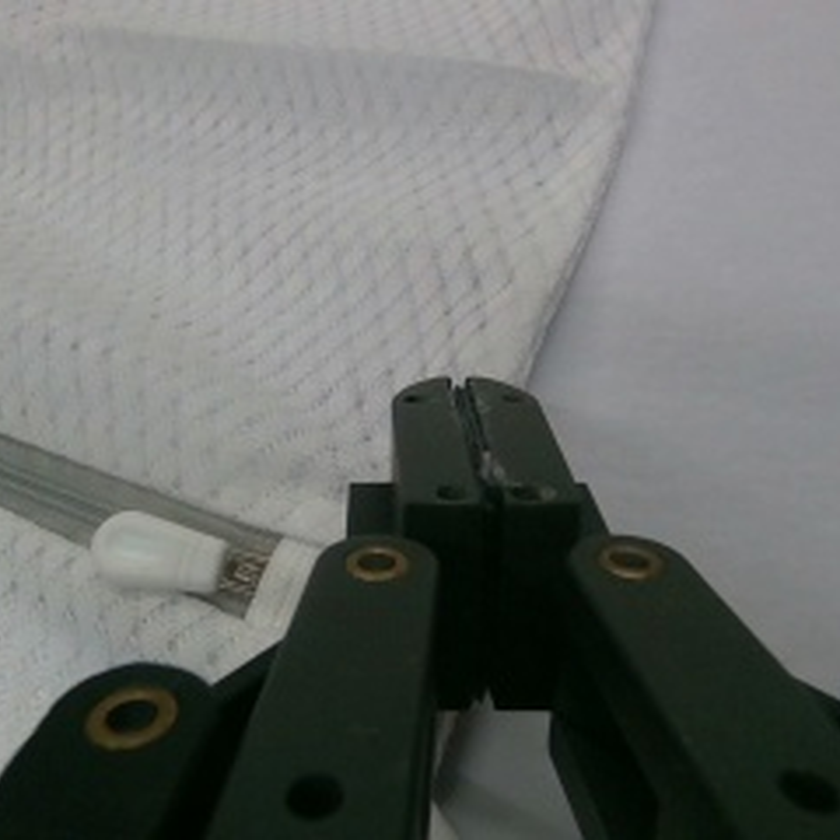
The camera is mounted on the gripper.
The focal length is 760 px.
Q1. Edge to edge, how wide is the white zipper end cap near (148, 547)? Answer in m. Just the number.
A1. 0.010

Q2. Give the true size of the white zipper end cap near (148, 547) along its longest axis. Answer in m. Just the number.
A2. 0.020

